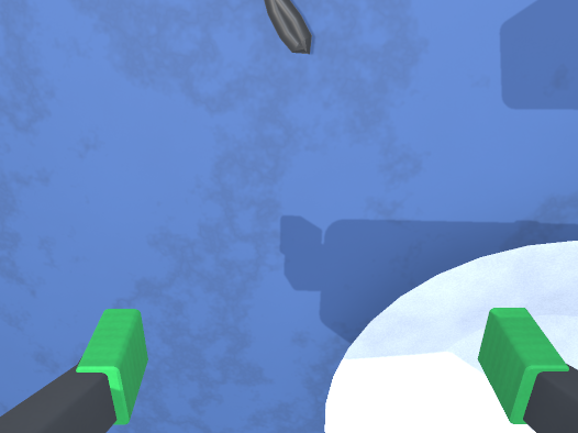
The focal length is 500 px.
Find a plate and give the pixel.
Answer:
(437, 389)

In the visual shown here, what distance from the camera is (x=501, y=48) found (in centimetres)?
19.7

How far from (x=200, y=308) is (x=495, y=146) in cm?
15.9

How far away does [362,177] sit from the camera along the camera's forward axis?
224mm

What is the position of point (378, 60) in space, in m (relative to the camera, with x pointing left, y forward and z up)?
(-0.035, 0.203, 0.061)

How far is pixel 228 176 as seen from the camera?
0.229 m

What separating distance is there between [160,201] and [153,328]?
0.076m

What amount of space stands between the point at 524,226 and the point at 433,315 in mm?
56

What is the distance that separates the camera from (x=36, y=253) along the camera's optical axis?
257 millimetres

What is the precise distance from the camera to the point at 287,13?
0.193m

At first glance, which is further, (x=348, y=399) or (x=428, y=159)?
(x=348, y=399)

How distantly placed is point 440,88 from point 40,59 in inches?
6.65

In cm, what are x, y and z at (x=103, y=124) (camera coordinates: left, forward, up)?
(8.3, 22.5, 4.1)

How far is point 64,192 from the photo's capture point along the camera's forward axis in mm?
241

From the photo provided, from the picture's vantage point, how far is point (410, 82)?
0.206m

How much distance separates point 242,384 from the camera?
0.280 metres
